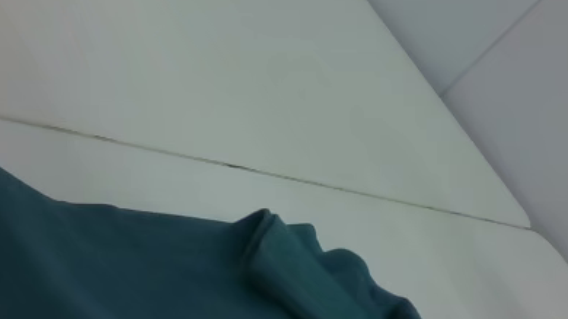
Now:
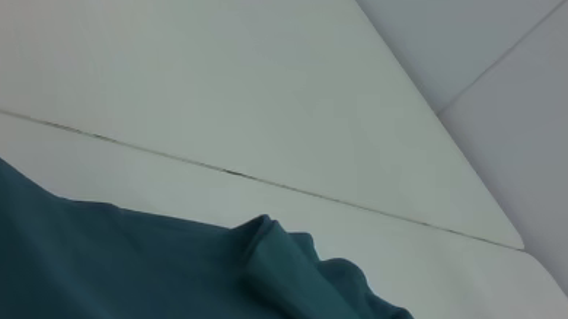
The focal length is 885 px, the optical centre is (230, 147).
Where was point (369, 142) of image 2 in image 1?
[370, 127]
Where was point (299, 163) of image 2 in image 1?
[299, 153]
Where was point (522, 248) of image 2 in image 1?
[528, 226]
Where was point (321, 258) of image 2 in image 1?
[323, 249]
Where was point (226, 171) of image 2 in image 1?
[226, 164]
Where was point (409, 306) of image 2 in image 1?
[411, 294]
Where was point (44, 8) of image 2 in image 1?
[38, 9]
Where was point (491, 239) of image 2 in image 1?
[496, 219]
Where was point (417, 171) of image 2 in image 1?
[420, 154]
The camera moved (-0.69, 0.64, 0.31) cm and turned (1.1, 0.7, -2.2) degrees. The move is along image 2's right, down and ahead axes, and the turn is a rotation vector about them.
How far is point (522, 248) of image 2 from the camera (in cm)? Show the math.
Same point in image 1: (528, 226)
Lens distortion: small
With the camera's turn undone = (528, 226) rotated by (-1.1, -0.7, 2.2) degrees = (513, 254)
Disparity in x = 513 - 522 = -9 px, too small to triangulate
Estimated depth ~ 87.6 cm
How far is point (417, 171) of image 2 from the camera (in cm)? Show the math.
Same point in image 1: (420, 154)
Lens distortion: small
With the camera's turn undone = (420, 154) rotated by (-1.1, -0.7, 2.2) degrees = (408, 178)
Disparity in x = 408 - 417 = -9 px, too small to triangulate
Estimated depth ~ 80.5 cm
